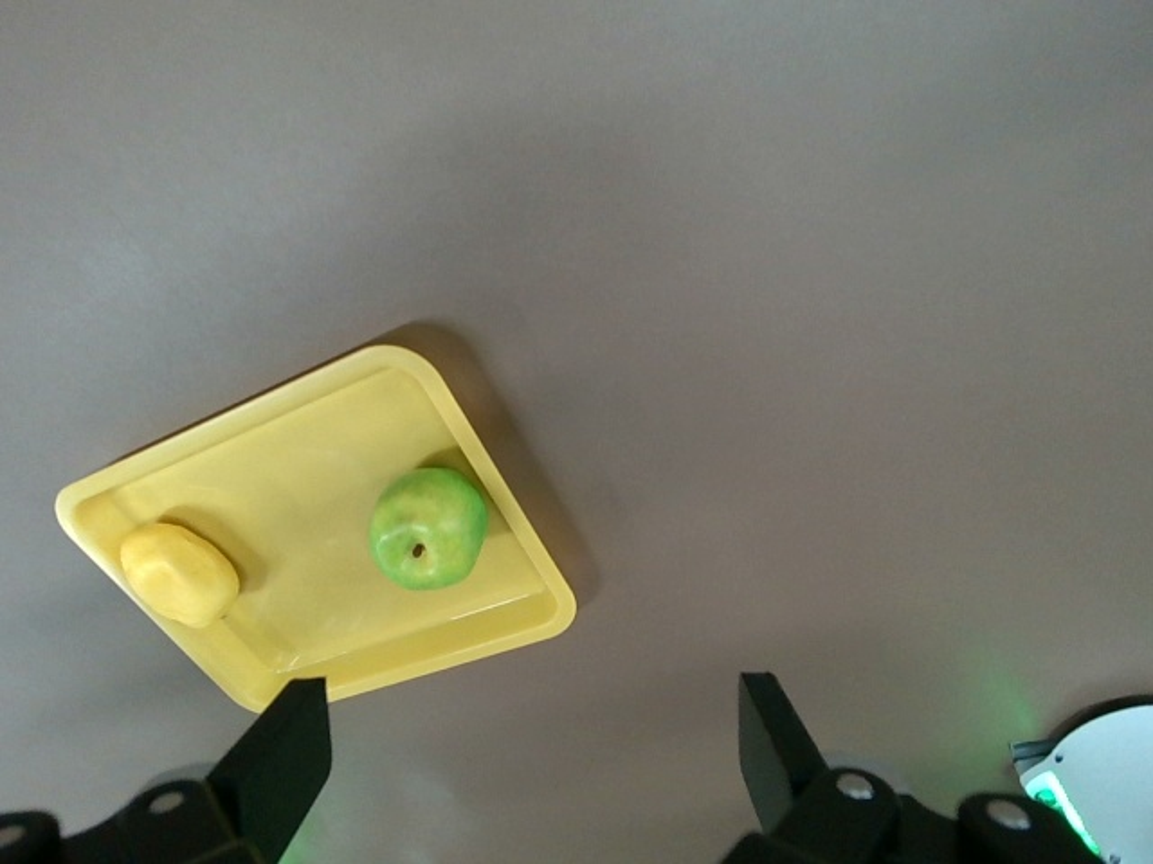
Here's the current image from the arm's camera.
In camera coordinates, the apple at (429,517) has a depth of 44.7cm.
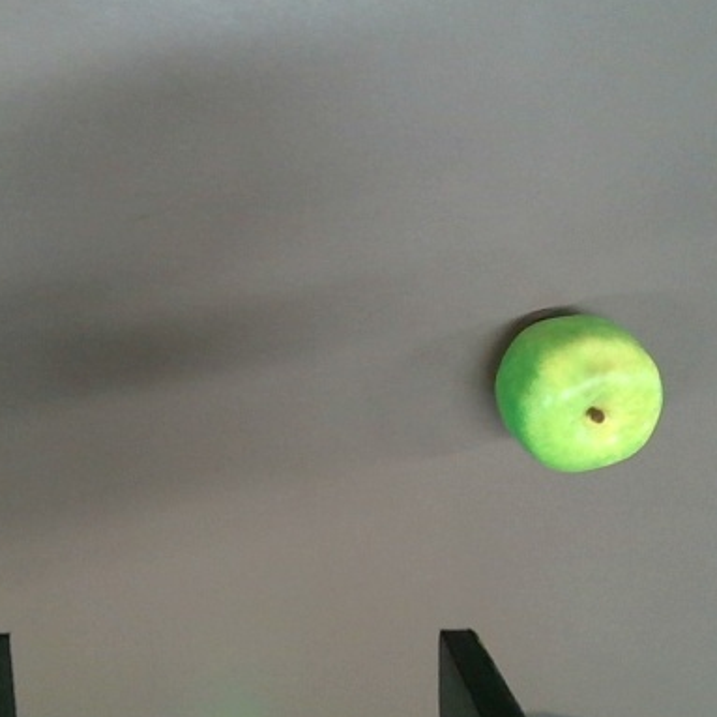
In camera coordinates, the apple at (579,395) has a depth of 35.7cm.
